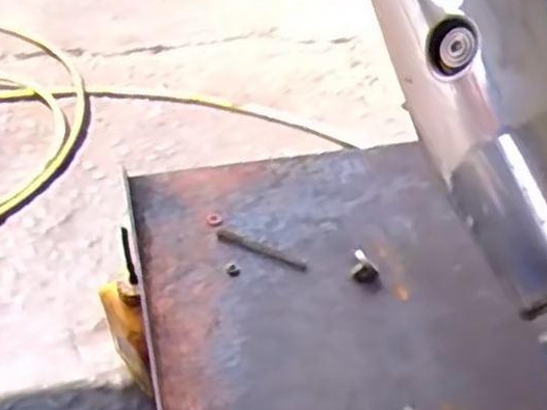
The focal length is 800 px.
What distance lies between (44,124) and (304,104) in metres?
0.505

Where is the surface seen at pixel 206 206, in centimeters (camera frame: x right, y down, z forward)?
(-6.1, 0.1, 72.2)

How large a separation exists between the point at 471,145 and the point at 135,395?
32.58 inches

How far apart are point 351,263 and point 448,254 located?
88mm

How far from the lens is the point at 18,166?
1.390 meters

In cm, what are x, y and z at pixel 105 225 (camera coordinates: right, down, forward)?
(-27.1, 3.3, 126.7)

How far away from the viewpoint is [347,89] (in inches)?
64.58

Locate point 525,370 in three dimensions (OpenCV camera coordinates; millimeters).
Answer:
(200, 131, 644)

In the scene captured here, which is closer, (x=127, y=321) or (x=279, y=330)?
(x=279, y=330)

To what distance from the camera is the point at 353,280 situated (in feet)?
2.184

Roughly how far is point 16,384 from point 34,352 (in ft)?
0.178

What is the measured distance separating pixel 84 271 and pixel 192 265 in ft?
1.961

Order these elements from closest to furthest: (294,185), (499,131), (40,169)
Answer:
(499,131) → (294,185) → (40,169)

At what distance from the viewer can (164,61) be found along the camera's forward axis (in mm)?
1618

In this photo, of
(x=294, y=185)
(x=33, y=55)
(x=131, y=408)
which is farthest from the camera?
(x=33, y=55)

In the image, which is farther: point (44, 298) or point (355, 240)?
point (44, 298)

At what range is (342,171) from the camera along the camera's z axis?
2.497 feet

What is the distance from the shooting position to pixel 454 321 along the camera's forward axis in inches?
25.37

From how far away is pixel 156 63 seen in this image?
162.1 centimetres

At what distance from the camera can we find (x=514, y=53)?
0.287 m

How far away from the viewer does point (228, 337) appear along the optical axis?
0.620 meters

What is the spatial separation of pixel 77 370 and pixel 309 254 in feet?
1.713

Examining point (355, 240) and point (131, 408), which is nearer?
point (355, 240)
